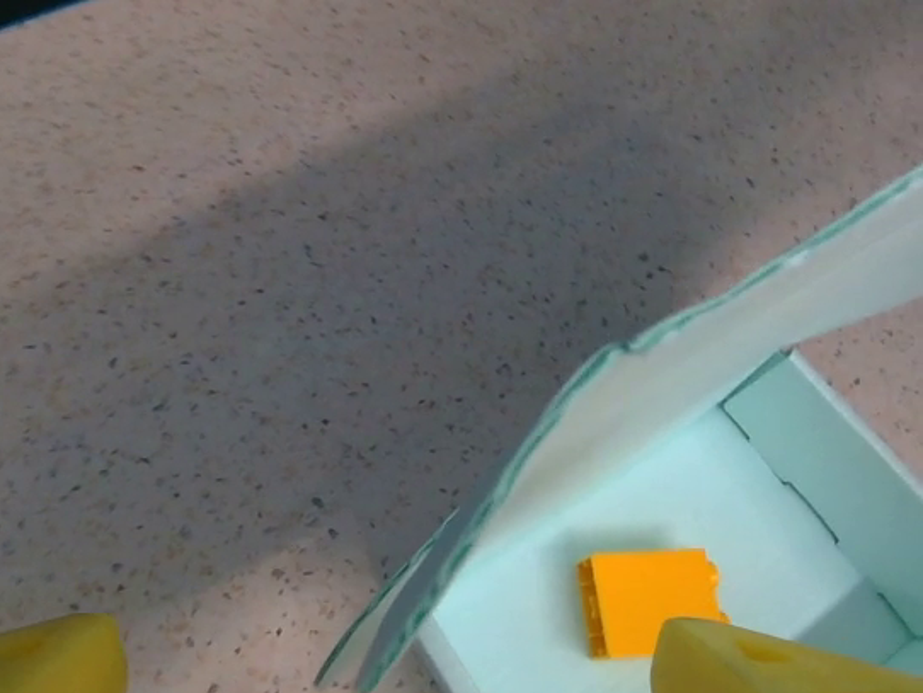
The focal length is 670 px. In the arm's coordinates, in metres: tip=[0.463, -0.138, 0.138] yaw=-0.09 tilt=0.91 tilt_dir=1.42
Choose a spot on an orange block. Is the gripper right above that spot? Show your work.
Orange block: at (644, 588)
Where the gripper would land: (356, 686)
Gap right in the picture ≈ 0.089 m
Gap up in the picture ≈ 0.028 m
Picture right, in the arm's axes = (cos(yaw), sin(yaw)) = (cos(-0.09), sin(-0.09)) = (0.996, -0.090)
Picture up, in the arm's axes = (-sin(yaw), cos(yaw)) = (0.090, 0.996)
Move = gap right · picture right + gap up · picture up = 0.089 · (0.996, -0.090) + 0.028 · (0.090, 0.996) = (0.091, 0.020) m
New position = tip + move = (0.463, -0.138) + (0.091, 0.020) = (0.554, -0.118) m
Length of the move = √(0.091² + 0.020²) = 0.093 m
Lined up (within 0.02 m)? 0.093 ≥ 0.02, so no
